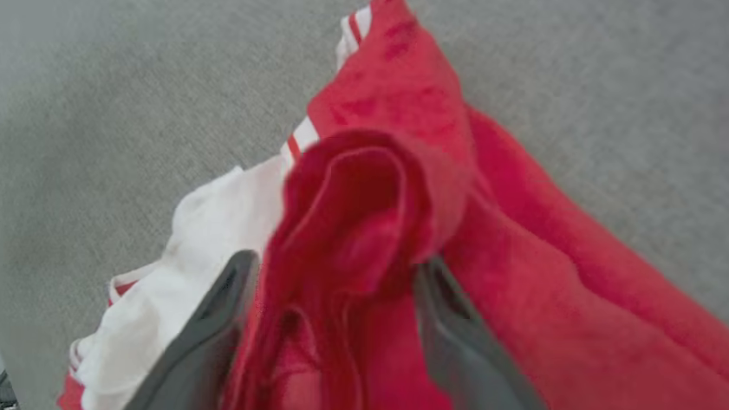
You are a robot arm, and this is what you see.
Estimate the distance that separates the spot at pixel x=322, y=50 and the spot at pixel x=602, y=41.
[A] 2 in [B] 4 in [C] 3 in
[B] 4 in
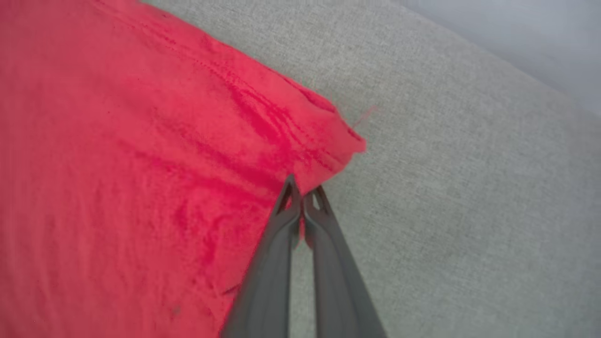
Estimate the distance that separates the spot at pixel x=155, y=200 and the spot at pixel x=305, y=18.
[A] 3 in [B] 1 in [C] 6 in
[C] 6 in
